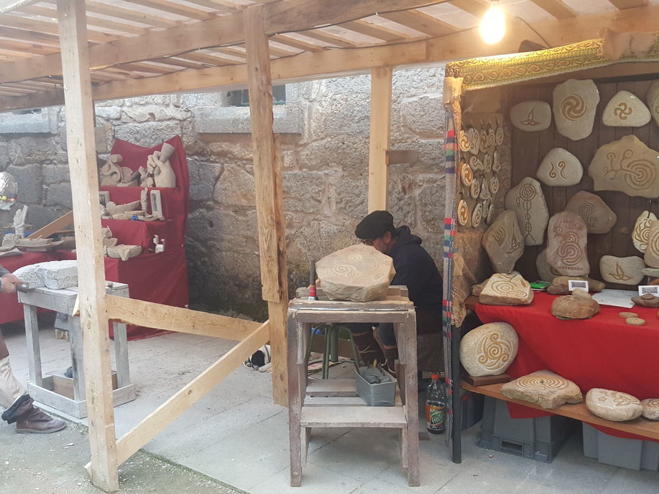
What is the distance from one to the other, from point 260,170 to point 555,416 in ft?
7.29

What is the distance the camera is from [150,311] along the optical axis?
353cm

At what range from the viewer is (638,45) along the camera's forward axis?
3.10 meters

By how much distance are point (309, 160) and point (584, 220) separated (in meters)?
2.65

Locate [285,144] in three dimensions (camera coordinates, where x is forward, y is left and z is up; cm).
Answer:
(603, 41, 96)

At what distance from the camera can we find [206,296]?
705 cm

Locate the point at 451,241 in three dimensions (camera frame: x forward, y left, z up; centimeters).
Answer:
(350, -66, 3)

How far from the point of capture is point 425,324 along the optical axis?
4.42 metres

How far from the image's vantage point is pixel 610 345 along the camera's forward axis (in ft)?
10.9

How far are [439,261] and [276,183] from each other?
1753mm

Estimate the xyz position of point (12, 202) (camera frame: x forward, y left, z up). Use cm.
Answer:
(411, 203, 28)

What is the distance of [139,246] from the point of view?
6037 mm

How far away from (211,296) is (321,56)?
3.23 metres

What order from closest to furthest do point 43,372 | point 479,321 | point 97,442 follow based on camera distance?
point 97,442
point 479,321
point 43,372

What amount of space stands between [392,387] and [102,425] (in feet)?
5.03

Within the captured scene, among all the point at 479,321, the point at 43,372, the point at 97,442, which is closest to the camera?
the point at 97,442

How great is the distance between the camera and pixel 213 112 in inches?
260

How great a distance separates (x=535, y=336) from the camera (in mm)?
3562

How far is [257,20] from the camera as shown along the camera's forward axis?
12.4 feet

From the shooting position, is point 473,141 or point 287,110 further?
point 287,110

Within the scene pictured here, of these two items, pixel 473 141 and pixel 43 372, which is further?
pixel 43 372

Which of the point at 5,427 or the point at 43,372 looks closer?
the point at 5,427

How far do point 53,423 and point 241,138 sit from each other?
131 inches
